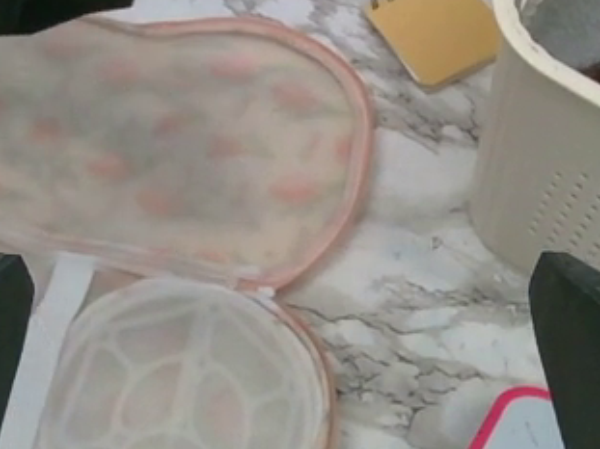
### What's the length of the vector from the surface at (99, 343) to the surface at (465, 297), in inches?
8.2 inches

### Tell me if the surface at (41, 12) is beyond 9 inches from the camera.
Yes

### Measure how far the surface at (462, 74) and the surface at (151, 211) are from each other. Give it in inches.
8.6 inches

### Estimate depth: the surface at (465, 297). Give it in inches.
18.9 inches

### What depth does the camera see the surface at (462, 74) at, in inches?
21.4 inches

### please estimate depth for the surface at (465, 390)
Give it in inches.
18.1 inches

